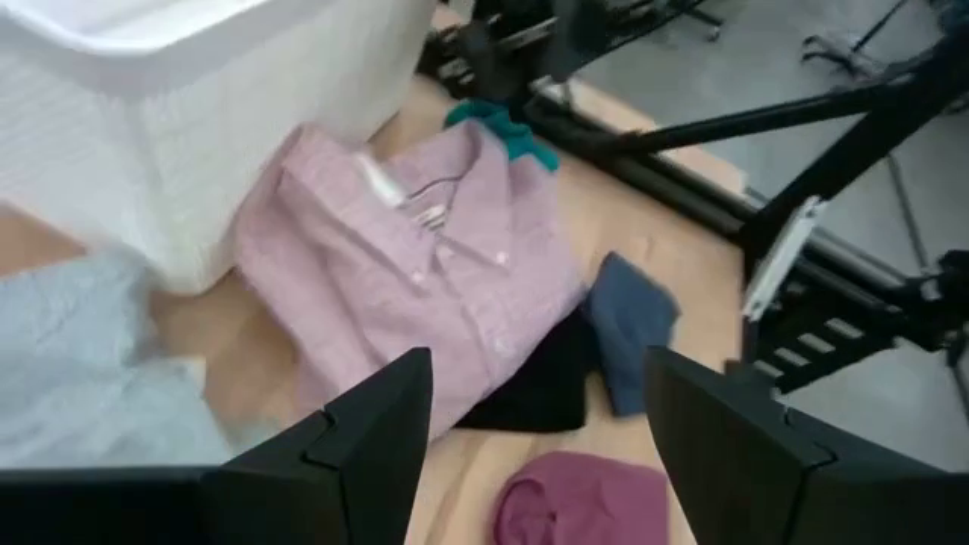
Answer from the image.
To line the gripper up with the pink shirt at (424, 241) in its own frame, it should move 58 mm to the left and 43 mm down.
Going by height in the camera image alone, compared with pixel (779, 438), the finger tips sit higher.
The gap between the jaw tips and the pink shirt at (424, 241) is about 262 mm.
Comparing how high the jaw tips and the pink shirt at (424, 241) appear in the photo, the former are lower.
